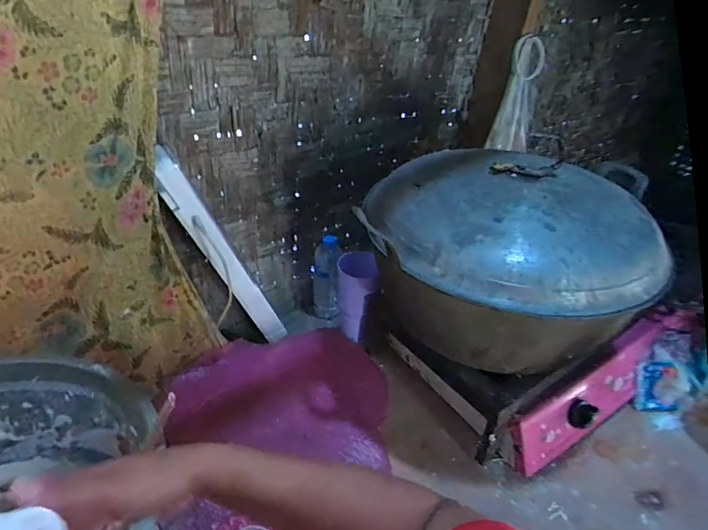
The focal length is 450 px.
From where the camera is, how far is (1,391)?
0.62 metres

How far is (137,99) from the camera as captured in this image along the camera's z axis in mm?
609

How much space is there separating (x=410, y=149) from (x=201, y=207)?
1.855ft

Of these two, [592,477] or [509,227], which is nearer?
[509,227]

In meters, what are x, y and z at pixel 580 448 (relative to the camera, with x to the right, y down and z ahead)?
(0.374, 0.303, 0.745)

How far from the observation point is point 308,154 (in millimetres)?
940

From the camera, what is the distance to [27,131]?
52.8 centimetres

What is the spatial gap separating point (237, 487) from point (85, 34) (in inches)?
20.46

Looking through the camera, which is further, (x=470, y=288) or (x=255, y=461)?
(x=470, y=288)

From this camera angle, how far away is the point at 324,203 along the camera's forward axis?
3.444 ft

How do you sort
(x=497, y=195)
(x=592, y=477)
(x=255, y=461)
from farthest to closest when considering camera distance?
(x=592, y=477), (x=497, y=195), (x=255, y=461)

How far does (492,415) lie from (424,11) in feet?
2.58

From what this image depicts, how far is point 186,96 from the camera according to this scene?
0.73 meters

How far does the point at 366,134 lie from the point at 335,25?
0.24m

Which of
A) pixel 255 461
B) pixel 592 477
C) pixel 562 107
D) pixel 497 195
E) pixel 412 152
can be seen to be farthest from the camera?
pixel 562 107

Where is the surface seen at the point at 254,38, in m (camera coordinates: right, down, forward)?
(-0.165, -0.375, 0.748)

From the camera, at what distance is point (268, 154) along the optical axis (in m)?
0.88

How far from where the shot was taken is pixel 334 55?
0.85m

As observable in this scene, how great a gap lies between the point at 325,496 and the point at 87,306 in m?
0.48

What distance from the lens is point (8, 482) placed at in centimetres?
62.8

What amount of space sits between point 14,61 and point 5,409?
1.521 ft

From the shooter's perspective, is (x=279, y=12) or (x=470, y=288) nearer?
(x=470, y=288)

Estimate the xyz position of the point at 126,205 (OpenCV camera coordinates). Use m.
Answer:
(-0.324, -0.085, 0.643)
